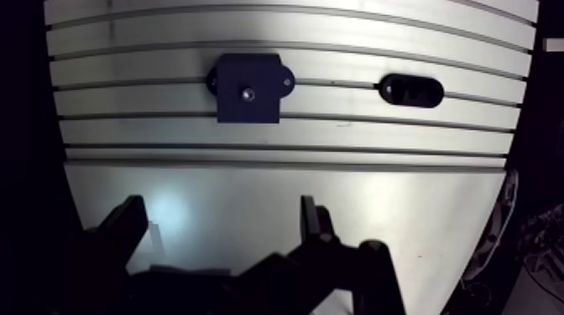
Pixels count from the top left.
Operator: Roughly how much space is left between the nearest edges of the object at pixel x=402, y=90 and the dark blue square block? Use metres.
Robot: Around 0.12 m.
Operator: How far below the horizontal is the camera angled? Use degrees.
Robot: Around 66 degrees.
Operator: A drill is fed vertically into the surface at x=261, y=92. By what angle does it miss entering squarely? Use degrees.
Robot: Around 0 degrees.
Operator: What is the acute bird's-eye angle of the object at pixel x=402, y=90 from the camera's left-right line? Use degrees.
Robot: Around 2 degrees.
